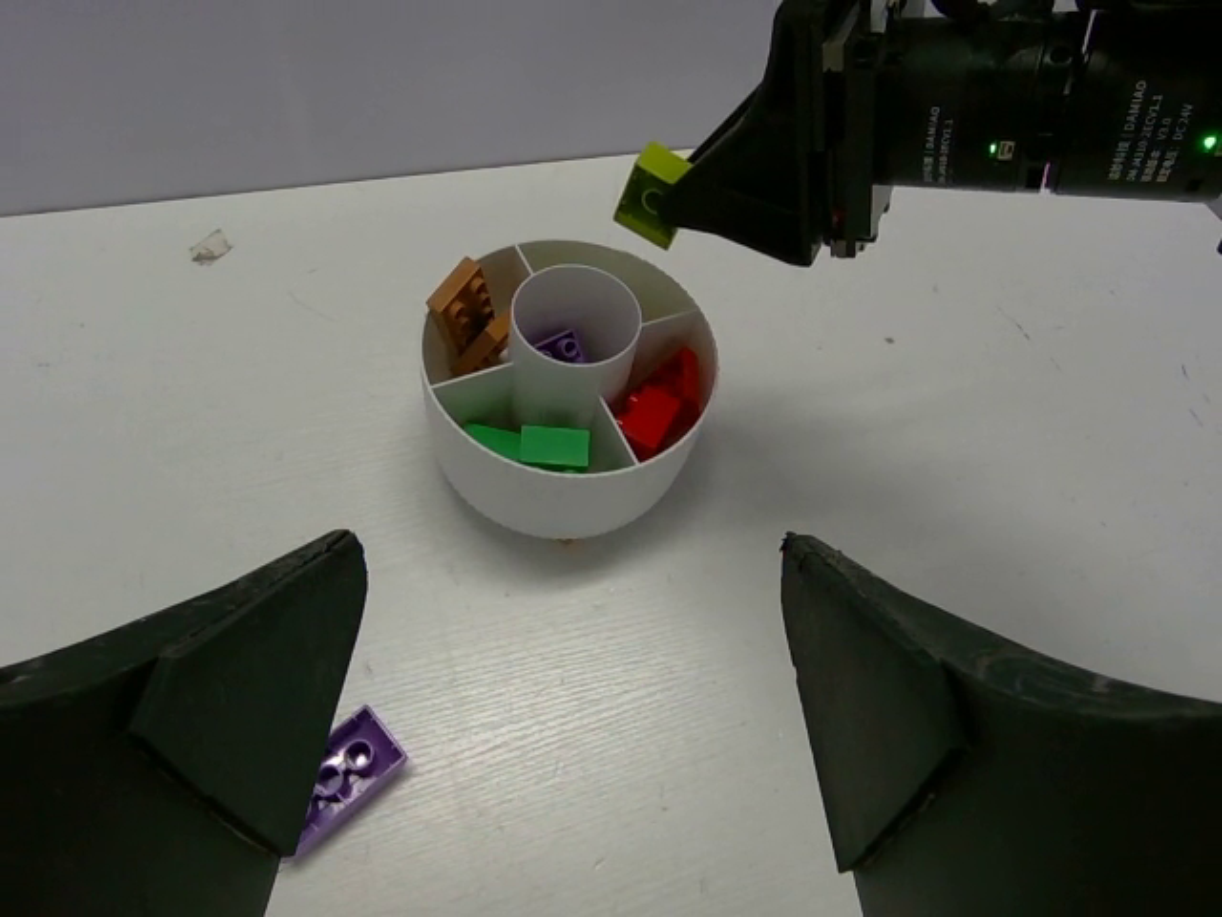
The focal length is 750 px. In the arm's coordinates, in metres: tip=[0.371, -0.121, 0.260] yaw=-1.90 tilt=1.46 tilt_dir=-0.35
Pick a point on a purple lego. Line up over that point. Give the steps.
Purple lego: at (363, 759)
Where the gripper would land: (510, 782)
Gap right in the picture ≈ -0.068 m
Gap up in the picture ≈ 0.005 m
Picture right, in the arm's axes = (cos(yaw), sin(yaw)) = (cos(-1.90), sin(-1.90)) = (-0.323, -0.946)
Picture up, in the arm's axes = (-sin(yaw), cos(yaw)) = (0.946, -0.323)
Move = gap right · picture right + gap up · picture up = -0.068 · (-0.323, -0.946) + 0.005 · (0.946, -0.323) = (0.027, 0.063) m
Goal = tip + move = (0.371, -0.121) + (0.027, 0.063) = (0.398, -0.058) m
Length of the move = √(0.027² + 0.063²) = 0.069 m
Lined up to begin with (within 0.02 m)? 0.069 ≥ 0.02, so no
